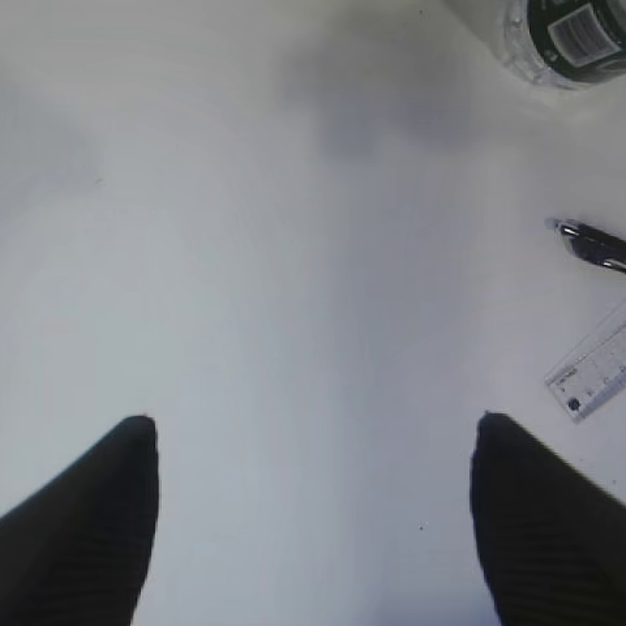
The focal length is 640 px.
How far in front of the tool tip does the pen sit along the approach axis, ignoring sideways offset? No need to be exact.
roughly 0.20 m
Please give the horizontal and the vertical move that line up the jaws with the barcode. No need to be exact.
0.10 m right, 0.07 m up
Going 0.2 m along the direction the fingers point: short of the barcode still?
no
